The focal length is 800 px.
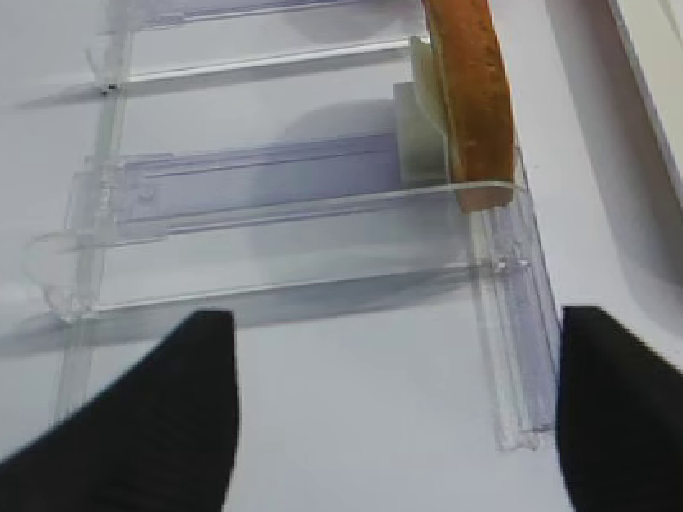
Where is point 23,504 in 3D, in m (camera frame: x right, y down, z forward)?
(-0.027, 0.021, 0.073)

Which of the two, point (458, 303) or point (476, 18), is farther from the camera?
point (458, 303)

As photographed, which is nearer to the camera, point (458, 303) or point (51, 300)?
point (458, 303)

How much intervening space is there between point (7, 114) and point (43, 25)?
5.7cm

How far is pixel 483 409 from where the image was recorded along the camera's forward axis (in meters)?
0.29

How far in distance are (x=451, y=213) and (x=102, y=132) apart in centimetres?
16.4

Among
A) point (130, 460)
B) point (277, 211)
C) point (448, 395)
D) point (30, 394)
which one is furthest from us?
point (277, 211)

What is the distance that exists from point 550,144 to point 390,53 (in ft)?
0.29

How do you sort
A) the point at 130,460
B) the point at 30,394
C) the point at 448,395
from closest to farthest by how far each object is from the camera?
the point at 130,460
the point at 448,395
the point at 30,394

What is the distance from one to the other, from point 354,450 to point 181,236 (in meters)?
0.12

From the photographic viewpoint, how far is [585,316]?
11.1 centimetres

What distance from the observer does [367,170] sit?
342 mm

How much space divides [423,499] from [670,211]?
0.15 m

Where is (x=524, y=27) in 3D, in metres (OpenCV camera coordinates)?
(0.087, -0.108, 0.371)

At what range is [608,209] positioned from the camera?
0.32 meters

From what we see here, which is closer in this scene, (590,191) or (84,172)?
(590,191)

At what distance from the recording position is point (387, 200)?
1.085 ft

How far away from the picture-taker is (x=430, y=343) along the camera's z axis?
11.83 inches

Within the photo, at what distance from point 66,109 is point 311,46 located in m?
0.12

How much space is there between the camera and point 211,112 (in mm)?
369

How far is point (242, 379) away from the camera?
0.998 feet

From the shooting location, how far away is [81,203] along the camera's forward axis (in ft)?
1.16

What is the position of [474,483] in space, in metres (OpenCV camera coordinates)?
(0.045, 0.075, 0.275)
